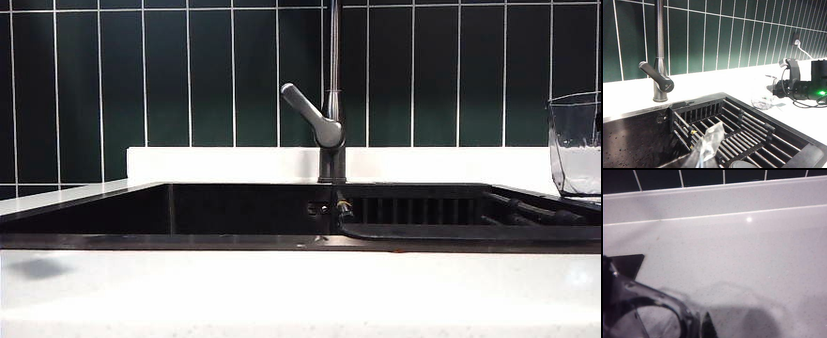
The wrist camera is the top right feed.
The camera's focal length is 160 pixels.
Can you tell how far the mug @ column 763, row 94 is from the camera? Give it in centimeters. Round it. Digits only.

51

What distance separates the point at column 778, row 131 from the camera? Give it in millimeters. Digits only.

434

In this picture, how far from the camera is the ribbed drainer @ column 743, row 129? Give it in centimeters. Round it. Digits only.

52

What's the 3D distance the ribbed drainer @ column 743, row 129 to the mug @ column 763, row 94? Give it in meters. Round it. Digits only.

0.13

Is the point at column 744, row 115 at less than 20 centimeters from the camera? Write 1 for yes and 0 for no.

0

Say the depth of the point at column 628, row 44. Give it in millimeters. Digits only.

491

